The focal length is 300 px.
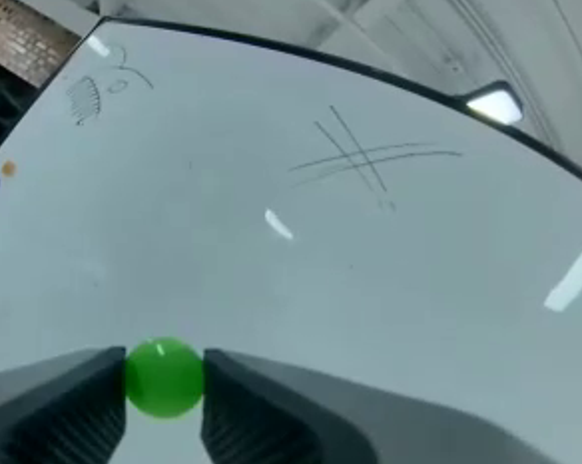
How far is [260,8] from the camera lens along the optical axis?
1564mm

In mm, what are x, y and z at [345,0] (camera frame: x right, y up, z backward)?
(372, 1153, -1378)

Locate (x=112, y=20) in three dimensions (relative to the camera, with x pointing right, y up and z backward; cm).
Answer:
(-35.0, 46.5, -47.5)

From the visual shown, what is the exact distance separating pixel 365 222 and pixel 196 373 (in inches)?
11.94

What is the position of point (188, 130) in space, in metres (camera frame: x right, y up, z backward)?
(-0.140, 0.146, -0.398)

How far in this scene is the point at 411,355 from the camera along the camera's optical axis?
1.106ft

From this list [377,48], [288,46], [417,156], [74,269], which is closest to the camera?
[74,269]

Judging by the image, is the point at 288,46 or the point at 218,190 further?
the point at 288,46

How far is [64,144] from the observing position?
0.384 metres

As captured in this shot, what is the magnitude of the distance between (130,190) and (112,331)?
0.193 m

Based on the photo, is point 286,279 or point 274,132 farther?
point 274,132

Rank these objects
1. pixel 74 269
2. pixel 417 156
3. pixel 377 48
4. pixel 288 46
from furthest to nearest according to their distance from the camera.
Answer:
pixel 377 48 → pixel 288 46 → pixel 417 156 → pixel 74 269

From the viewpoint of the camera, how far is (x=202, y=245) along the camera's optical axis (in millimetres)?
353

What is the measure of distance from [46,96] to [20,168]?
0.168 meters

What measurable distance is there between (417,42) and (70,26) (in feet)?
7.913

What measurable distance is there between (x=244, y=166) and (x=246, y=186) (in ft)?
0.095

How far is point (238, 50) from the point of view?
1.459ft

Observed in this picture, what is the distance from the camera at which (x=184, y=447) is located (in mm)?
290

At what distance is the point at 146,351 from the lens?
0.095m

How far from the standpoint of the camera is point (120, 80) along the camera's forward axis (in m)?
0.424

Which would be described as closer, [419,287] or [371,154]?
[419,287]

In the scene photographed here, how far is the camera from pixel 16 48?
53.99 inches

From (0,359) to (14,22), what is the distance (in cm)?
271.1
